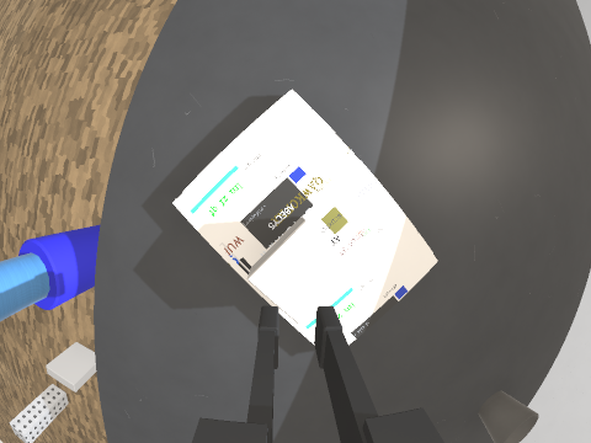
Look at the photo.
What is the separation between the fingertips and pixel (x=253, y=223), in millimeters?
approx. 107 mm
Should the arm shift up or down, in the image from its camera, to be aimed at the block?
up
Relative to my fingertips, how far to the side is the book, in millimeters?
22 mm right
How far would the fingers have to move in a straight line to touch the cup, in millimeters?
approx. 404 mm
